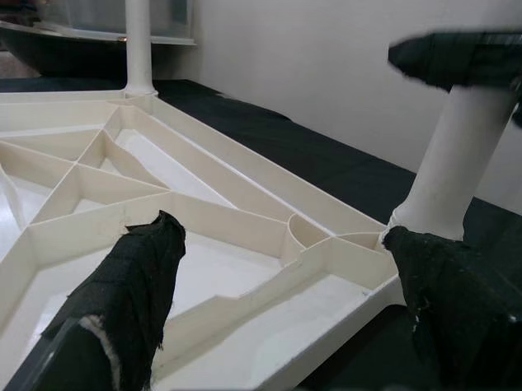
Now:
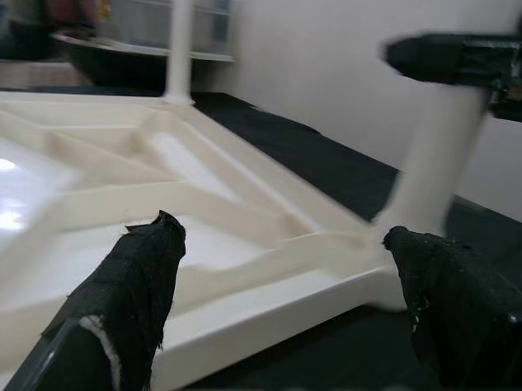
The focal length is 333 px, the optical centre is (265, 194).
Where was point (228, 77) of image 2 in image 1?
[191, 63]
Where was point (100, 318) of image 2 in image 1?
on the gripper
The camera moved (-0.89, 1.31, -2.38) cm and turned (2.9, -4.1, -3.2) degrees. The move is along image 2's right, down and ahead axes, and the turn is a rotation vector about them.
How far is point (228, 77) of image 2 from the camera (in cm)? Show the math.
Match in image 1: (191, 63)
Lens distortion: small
With the camera's turn undone = (191, 63) rotated by (-2.9, 4.1, 3.2) degrees = (223, 80)
Parallax in x = 223 − 228 = -5 px, too small to triangulate
Depth by eye ≈ 77.9 cm
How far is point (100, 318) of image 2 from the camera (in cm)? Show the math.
Match in image 1: it moves with the camera, so can't triangulate
Depth by eye ≈ 5.7 cm
